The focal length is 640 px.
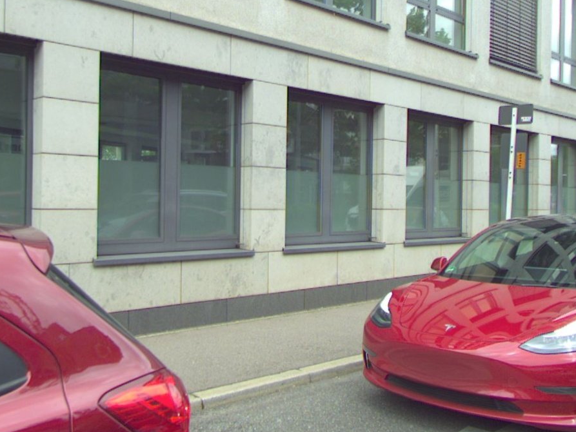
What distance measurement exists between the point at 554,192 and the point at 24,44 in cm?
1149

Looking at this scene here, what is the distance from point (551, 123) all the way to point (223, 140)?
28.8ft

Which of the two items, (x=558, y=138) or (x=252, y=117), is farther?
(x=558, y=138)

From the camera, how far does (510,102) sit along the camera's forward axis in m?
11.7

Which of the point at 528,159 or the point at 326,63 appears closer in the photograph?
the point at 326,63

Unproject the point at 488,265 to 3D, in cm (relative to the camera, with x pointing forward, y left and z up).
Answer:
(625, -184, -44)

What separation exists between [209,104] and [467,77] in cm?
446

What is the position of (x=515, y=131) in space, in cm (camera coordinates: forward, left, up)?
(1150, -384, 140)

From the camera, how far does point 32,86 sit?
5.72m

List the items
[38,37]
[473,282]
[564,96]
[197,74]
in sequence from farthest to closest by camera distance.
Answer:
[564,96], [197,74], [38,37], [473,282]

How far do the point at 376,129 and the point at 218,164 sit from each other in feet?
10.2

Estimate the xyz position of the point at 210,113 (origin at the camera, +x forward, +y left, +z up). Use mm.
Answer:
(11853, 1466, 1843)

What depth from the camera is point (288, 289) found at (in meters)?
8.16

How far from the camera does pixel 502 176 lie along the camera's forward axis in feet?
42.1

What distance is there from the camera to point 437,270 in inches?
230

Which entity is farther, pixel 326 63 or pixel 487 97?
pixel 487 97

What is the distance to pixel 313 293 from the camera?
848cm

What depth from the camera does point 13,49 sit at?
5584 millimetres

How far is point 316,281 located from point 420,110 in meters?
3.68

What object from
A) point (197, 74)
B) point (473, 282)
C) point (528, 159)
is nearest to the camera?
point (473, 282)

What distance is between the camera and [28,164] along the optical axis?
5706mm

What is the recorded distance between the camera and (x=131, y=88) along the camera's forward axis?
30.9ft

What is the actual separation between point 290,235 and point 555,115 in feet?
26.5
